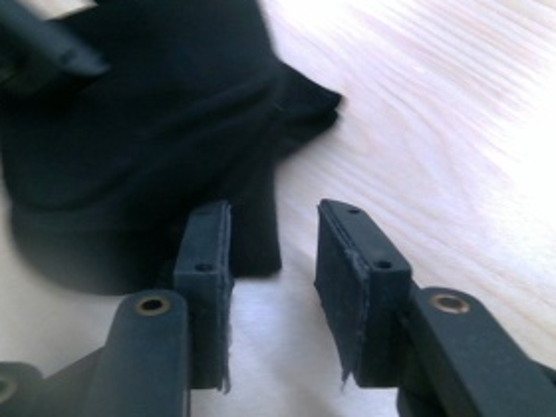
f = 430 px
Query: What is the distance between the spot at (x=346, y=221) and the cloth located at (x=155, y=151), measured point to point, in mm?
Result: Close to 57mm.
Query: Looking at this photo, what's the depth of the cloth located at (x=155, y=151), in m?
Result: 0.114m, roughly.
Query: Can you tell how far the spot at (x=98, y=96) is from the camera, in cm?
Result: 11.9cm.
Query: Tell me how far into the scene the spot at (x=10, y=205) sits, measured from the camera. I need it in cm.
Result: It's roughly 11.1cm from the lens.
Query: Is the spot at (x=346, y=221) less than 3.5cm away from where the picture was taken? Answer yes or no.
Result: No
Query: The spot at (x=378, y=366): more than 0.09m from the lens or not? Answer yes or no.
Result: No
